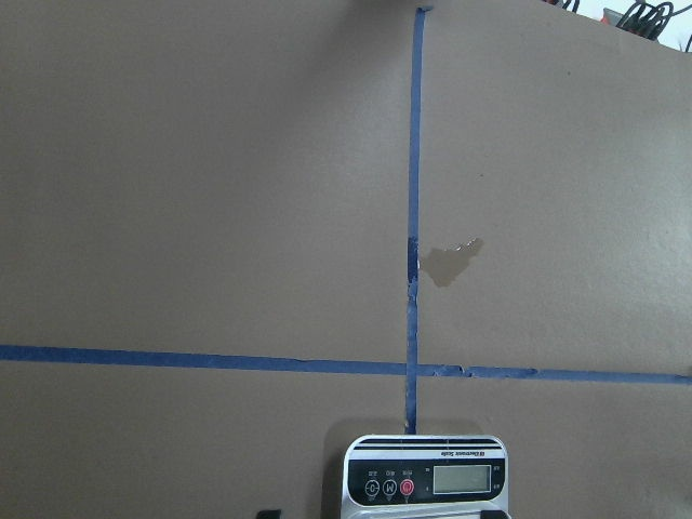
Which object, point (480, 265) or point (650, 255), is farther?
point (650, 255)

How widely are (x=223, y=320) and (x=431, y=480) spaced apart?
0.679ft

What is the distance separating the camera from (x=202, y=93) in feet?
1.305

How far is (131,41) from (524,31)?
1.281 ft

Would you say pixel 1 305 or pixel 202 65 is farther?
pixel 202 65

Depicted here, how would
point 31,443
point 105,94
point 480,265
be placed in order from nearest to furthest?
point 31,443 → point 105,94 → point 480,265

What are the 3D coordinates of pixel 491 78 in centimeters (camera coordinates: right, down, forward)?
(14.6, -18.5, 50.6)

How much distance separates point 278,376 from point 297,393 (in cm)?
2.0

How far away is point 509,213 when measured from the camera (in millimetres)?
490

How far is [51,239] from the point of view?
0.344 meters

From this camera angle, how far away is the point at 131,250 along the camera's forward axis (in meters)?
0.362

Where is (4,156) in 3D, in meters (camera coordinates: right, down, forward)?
(-0.233, -0.073, 0.342)

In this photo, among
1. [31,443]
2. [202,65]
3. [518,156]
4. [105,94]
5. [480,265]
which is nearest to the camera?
[31,443]

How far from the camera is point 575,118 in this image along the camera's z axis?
0.540 metres

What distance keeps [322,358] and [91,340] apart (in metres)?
0.167

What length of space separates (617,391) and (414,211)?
281mm

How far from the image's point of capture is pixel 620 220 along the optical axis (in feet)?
1.777

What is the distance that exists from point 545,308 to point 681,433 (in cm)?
21.4

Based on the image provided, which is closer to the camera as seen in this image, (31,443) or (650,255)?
(31,443)

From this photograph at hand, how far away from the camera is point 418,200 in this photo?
455mm

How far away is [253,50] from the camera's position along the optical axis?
41.9 cm

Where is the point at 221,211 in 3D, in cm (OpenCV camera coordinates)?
(-9.7, -4.0, 38.9)

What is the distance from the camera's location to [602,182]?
0.540 metres
